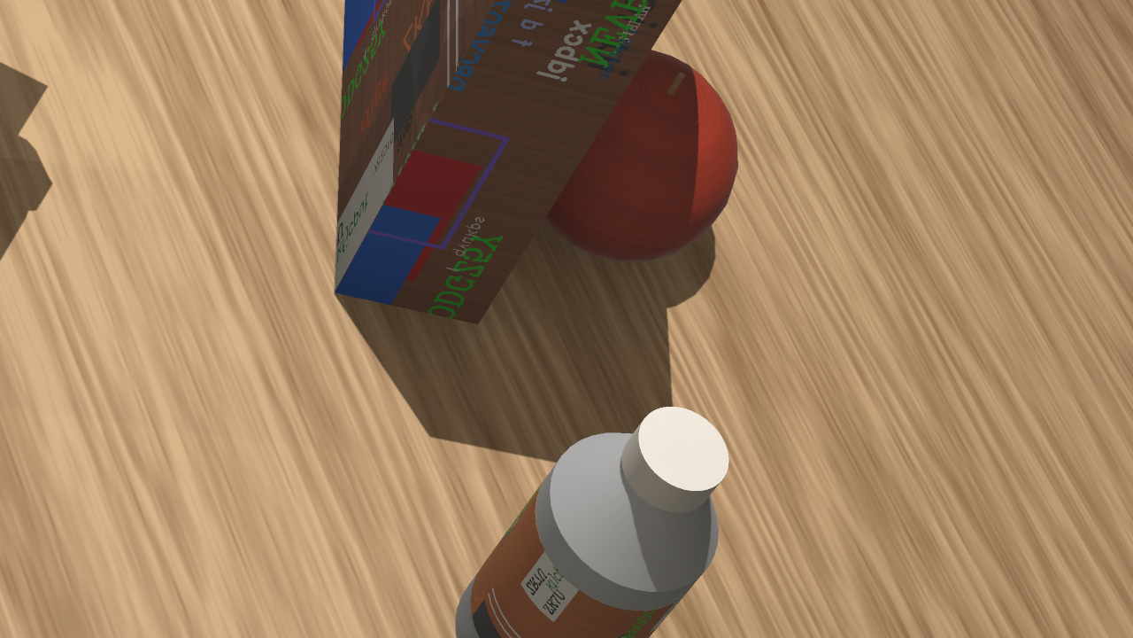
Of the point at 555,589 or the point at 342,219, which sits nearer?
the point at 555,589

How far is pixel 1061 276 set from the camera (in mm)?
1094

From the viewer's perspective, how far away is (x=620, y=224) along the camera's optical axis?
3.132 ft

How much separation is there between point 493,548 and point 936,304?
0.245 metres

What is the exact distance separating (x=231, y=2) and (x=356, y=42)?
0.052 m

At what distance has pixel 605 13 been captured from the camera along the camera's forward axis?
0.828 metres

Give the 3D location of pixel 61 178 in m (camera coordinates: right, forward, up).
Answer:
(-0.177, 0.924, 0.049)

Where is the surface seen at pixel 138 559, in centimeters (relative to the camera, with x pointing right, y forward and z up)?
(-13.7, 84.8, -7.7)

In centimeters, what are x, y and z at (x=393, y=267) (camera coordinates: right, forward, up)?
(-6.1, 92.9, 1.8)

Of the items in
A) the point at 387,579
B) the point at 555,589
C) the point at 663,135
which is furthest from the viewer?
the point at 663,135

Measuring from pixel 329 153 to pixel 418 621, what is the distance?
0.195 meters

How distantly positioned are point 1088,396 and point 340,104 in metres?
0.322

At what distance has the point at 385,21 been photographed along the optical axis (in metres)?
0.954

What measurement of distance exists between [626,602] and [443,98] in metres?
0.175

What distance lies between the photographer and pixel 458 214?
2.974 ft

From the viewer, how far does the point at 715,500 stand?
3.131ft

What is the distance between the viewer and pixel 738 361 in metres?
0.997

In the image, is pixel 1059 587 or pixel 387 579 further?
pixel 1059 587

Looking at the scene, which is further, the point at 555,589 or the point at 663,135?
the point at 663,135

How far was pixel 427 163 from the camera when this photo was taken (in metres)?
0.884

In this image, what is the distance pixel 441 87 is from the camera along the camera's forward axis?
861 mm

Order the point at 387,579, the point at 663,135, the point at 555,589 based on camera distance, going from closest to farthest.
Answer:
1. the point at 555,589
2. the point at 387,579
3. the point at 663,135

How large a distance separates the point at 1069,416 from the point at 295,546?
34.1cm
